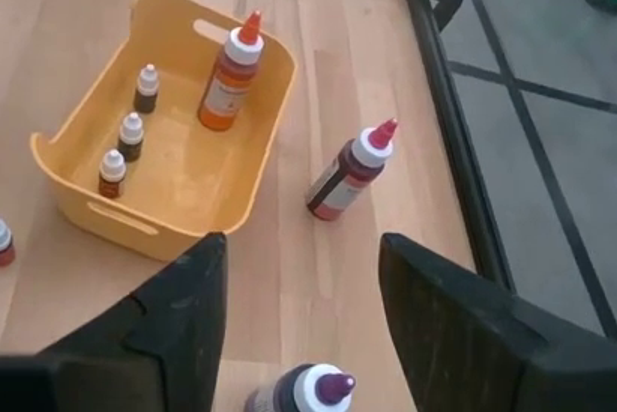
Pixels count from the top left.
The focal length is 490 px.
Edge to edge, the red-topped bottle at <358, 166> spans 3.2 cm.
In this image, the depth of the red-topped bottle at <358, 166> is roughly 36.9 cm.
